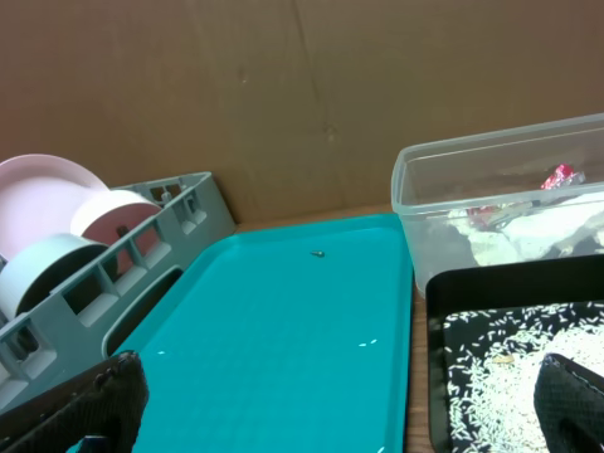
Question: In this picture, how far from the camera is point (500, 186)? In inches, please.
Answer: Roughly 19.0 inches.

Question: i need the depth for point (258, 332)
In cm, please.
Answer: Point (258, 332) sits about 42.4 centimeters away.

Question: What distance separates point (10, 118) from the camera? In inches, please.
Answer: About 30.0 inches from the camera.

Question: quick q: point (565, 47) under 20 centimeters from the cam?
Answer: no

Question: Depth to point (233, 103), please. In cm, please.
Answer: About 62.5 centimeters.

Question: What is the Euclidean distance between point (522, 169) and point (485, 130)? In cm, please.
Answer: It comes to 10.0 centimeters.

